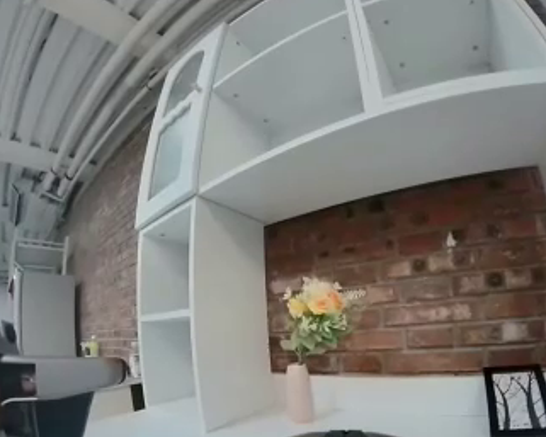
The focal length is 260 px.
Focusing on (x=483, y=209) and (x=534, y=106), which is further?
(x=483, y=209)

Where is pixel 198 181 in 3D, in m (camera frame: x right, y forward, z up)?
(-0.165, 0.602, 0.085)

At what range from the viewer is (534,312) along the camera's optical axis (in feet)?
1.07

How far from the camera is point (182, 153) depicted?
25.83 inches

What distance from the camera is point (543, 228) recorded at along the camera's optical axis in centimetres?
37.0

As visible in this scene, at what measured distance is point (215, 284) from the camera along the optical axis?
55.6 centimetres

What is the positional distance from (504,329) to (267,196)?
60.0 centimetres

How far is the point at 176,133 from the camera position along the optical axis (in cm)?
75.1

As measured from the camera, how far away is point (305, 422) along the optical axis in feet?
1.30

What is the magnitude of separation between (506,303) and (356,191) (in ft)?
1.37

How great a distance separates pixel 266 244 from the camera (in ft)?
2.74

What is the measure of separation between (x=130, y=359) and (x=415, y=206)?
1.34 m

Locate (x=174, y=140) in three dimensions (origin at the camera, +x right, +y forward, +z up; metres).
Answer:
(-0.271, 0.744, 0.219)

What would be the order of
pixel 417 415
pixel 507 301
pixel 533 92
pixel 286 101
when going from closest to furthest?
pixel 533 92 < pixel 417 415 < pixel 507 301 < pixel 286 101

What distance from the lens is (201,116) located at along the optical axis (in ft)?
2.18

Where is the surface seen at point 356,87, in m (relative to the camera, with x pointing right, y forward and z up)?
(0.201, 0.669, 0.359)

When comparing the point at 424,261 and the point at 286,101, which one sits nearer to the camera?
the point at 424,261

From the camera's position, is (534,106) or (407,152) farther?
(407,152)

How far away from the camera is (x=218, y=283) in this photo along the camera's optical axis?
566 millimetres

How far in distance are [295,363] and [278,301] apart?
0.619 feet

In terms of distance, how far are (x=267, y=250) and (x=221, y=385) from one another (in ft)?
1.43

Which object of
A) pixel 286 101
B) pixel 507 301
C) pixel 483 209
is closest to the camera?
pixel 507 301

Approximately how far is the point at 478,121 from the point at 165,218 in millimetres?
673
